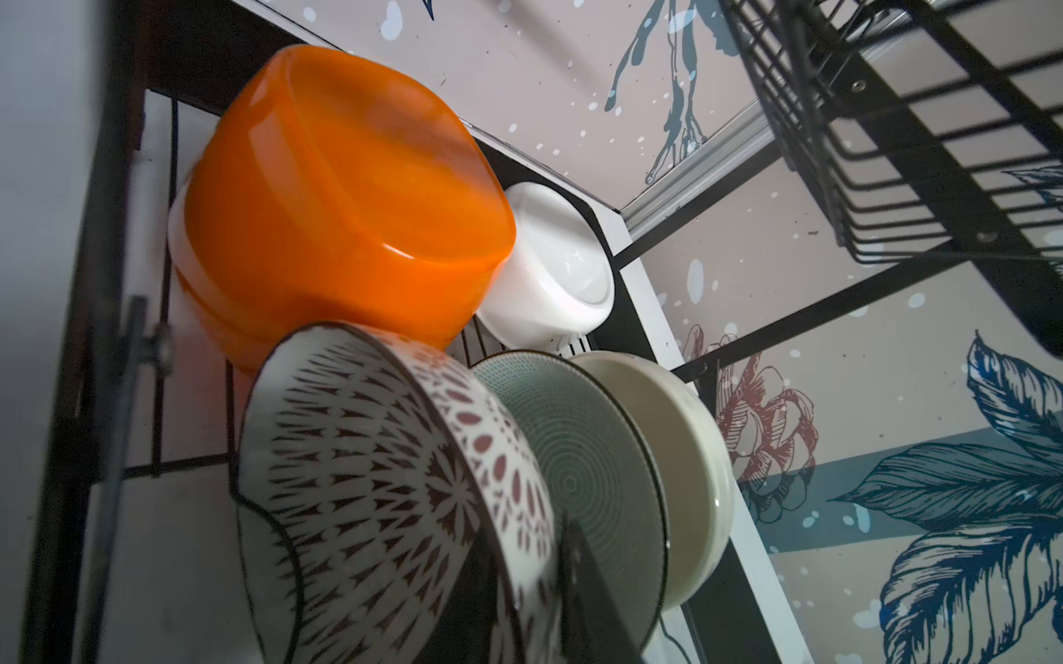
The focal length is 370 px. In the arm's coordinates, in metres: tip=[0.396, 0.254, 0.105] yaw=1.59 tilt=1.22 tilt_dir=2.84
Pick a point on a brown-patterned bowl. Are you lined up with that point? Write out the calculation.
Brown-patterned bowl: at (341, 466)
Going straight down, the gripper lands at: (443, 555)
Gap right in the picture ≈ -0.033 m
Gap up in the picture ≈ 0.024 m
Picture right, in the arm's axes = (cos(yaw), sin(yaw)) = (cos(1.59), sin(1.59)) = (-0.019, 1.000)
Picture up, in the arm's axes = (-sin(yaw), cos(yaw)) = (-1.000, -0.019)
Move = gap right × picture right + gap up × picture up = -0.033 × (-0.019, 1.000) + 0.024 × (-1.000, -0.019) = (-0.023, -0.033) m
Goal = tip + move = (0.396, 0.254) + (-0.023, -0.033) = (0.373, 0.221) m
Length of the move = √((-0.023)² + (-0.033)²) = 0.040 m
Lined up (within 0.02 m)? 0.040 ≥ 0.02, so no
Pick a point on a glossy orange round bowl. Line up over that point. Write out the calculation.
Glossy orange round bowl: at (341, 213)
Going straight down, the gripper lands at: (443, 555)
Gap right in the picture ≈ -0.064 m
Gap up in the picture ≈ 0.069 m
Picture right, in the arm's axes = (cos(yaw), sin(yaw)) = (cos(1.59), sin(1.59)) = (-0.019, 1.000)
Picture up, in the arm's axes = (-sin(yaw), cos(yaw)) = (-1.000, -0.019)
Move = gap right × picture right + gap up × picture up = -0.064 × (-0.019, 1.000) + 0.069 × (-1.000, -0.019) = (-0.068, -0.065) m
Goal = tip + move = (0.396, 0.254) + (-0.068, -0.065) = (0.328, 0.189) m
Length of the move = √((-0.068)² + (-0.065)²) = 0.094 m
Already lined up (within 0.02 m)? 0.094 ≥ 0.02, so no
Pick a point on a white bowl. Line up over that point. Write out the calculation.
White bowl: at (673, 418)
Going straight down, the gripper lands at: (443, 555)
Gap right in the picture ≈ 0.079 m
Gap up in the picture ≈ 0.049 m
Picture right, in the arm's axes = (cos(yaw), sin(yaw)) = (cos(1.59), sin(1.59)) = (-0.019, 1.000)
Picture up, in the arm's axes = (-sin(yaw), cos(yaw)) = (-1.000, -0.019)
Move = gap right × picture right + gap up × picture up = 0.079 × (-0.019, 1.000) + 0.049 × (-1.000, -0.019) = (-0.051, 0.078) m
Goal = tip + move = (0.396, 0.254) + (-0.051, 0.078) = (0.345, 0.332) m
Length of the move = √((-0.051)² + 0.078²) = 0.093 m
Already lined up (within 0.02 m)? 0.093 ≥ 0.02, so no
